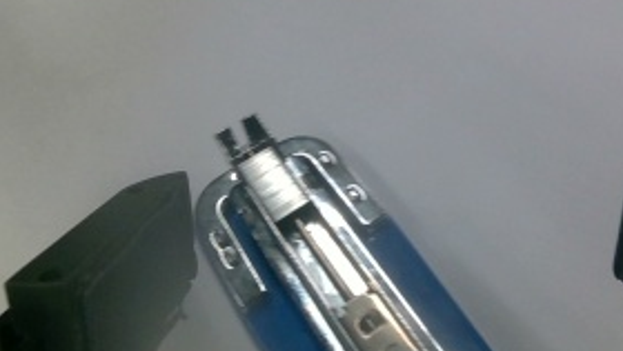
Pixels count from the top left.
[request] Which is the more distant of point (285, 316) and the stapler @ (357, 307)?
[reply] point (285, 316)
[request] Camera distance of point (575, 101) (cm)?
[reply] 18.3 cm
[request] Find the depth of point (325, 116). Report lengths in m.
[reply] 0.199 m
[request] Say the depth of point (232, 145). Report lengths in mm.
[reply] 152 mm
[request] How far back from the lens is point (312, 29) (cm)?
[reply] 22.9 cm
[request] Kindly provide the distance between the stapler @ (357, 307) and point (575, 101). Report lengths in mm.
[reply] 128 mm
